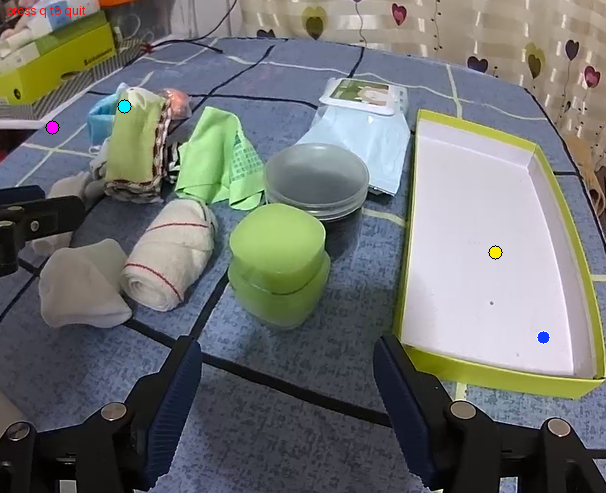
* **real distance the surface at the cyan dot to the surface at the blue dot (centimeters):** 39.8
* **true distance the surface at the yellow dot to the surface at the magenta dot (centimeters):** 60.0
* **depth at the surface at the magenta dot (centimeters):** 41.4
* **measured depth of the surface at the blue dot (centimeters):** 20.2
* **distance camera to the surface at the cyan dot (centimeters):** 27.3
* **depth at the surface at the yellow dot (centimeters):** 25.5
